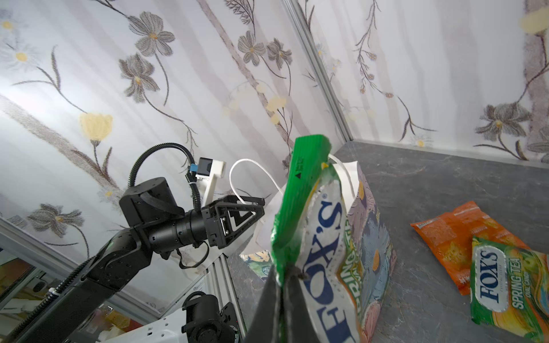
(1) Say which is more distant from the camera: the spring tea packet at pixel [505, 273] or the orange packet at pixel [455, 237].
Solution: The orange packet.
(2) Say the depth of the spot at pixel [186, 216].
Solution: Roughly 35.4 cm.
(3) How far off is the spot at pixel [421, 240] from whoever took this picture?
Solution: Roughly 43.1 cm.
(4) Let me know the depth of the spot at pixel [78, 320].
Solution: Roughly 30.7 cm.
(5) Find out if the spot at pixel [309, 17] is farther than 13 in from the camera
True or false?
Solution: True.
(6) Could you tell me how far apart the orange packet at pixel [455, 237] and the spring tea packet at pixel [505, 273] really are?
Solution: Roughly 8.1 cm.
